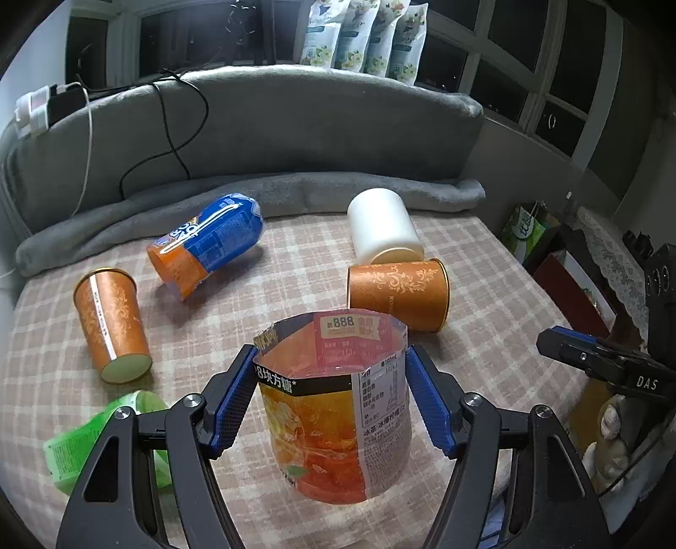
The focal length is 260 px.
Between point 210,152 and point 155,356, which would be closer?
point 155,356

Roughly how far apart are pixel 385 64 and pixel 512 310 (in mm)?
503

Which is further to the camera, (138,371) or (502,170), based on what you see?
(502,170)

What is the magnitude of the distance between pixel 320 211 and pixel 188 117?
224mm

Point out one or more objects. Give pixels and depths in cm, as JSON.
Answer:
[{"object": "iced-tea label cup", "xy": [339, 413], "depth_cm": 8.6}]

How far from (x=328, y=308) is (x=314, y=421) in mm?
172

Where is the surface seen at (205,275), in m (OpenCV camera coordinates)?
(-0.123, -0.005, 0.230)

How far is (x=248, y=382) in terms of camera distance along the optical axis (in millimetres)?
98

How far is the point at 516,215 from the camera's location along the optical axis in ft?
1.902

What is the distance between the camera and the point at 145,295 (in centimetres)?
22.8

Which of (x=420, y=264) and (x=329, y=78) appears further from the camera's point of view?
(x=329, y=78)

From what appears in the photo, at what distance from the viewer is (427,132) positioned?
35.7cm

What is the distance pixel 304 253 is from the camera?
0.304m

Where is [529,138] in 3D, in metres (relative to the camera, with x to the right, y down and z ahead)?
(0.473, -0.344, 0.417)

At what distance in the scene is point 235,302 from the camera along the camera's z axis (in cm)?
24.4

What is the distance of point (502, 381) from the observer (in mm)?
215

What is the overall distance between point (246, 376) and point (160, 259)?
158 mm

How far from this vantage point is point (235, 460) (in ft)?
0.484
